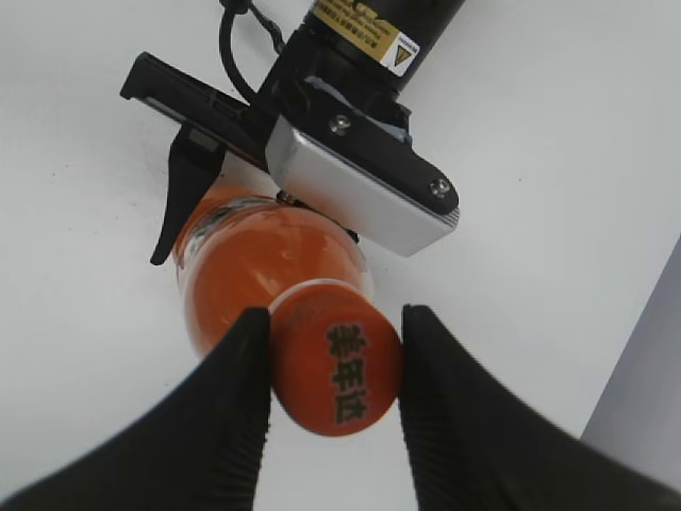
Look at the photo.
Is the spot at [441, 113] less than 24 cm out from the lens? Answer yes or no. No
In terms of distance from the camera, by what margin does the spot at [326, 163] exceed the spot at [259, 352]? 6.4 cm
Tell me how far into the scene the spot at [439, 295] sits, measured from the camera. 39.3 cm
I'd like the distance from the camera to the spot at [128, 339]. 32.6 cm
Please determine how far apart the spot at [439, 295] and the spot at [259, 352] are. 30.9 cm
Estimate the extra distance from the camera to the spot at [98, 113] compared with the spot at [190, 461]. 24.0 cm
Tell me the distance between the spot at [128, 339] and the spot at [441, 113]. 25.9 cm
